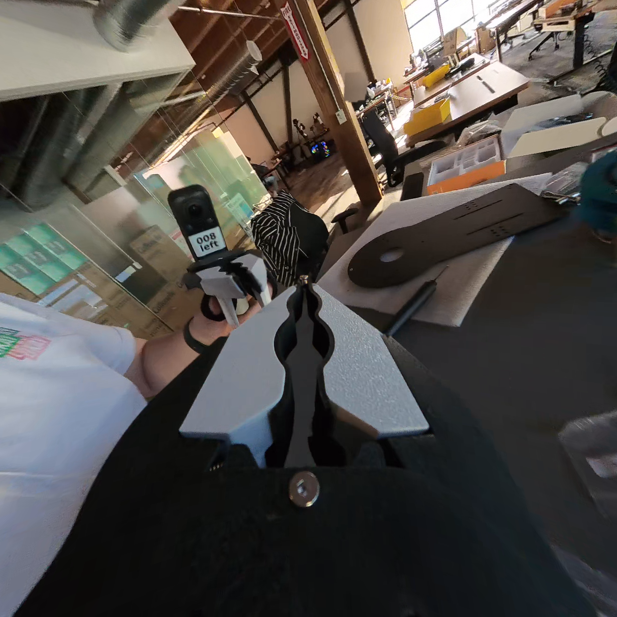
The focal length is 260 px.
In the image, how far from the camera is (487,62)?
2.690 meters

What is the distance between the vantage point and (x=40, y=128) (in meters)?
2.825

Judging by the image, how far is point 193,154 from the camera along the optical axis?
304.8cm

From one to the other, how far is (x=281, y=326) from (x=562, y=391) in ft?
0.758

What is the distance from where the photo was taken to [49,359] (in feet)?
0.947

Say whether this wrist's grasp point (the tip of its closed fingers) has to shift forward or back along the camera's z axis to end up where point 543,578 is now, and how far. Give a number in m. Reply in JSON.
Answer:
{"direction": "back", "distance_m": 0.111}

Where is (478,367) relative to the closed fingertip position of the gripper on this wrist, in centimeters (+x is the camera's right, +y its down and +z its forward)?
(15.9, 6.8, 8.7)

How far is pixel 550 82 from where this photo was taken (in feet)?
10.811

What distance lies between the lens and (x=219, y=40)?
4.624 meters

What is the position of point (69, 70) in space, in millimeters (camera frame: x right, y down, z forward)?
(-1878, -1865, 2032)

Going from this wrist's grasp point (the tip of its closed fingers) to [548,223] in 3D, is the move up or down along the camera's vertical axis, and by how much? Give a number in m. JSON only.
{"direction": "up", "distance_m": 0.091}

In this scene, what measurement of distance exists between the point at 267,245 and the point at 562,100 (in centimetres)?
157.7

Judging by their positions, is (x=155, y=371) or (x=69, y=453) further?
(x=155, y=371)

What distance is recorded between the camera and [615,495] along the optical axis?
0.490 ft

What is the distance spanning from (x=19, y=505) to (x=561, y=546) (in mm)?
383

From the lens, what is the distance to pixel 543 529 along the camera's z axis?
0.506ft

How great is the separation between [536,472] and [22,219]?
105.09 inches

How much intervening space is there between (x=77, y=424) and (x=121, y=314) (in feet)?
7.240

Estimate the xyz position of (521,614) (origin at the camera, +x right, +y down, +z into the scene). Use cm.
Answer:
(3.0, 4.3, 3.7)

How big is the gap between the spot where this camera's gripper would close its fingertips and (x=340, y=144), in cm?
364.8

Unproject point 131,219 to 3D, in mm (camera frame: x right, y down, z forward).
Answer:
(-1577, -793, 2311)

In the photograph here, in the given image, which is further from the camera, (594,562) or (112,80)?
(112,80)

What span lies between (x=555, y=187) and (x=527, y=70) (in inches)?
237.92

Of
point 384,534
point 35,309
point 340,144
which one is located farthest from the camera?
point 340,144

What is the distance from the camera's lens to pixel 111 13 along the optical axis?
2169 mm

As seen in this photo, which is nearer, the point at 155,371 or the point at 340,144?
the point at 155,371

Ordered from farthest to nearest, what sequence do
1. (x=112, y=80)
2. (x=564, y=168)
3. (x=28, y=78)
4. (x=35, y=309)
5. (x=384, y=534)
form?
(x=112, y=80) → (x=28, y=78) → (x=564, y=168) → (x=35, y=309) → (x=384, y=534)
